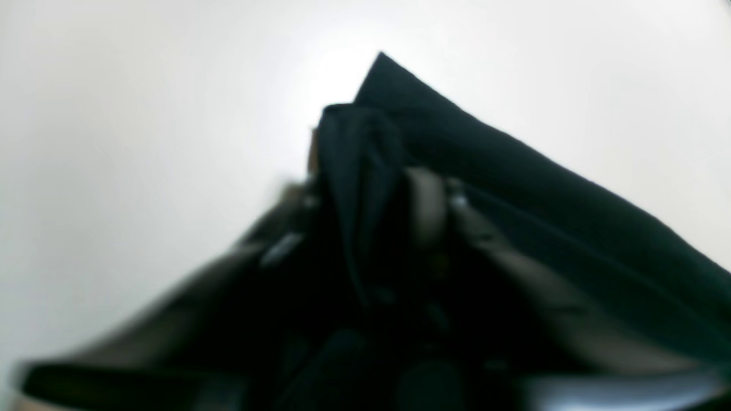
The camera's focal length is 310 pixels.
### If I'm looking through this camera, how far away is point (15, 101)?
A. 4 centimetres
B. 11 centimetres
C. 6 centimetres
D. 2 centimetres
B

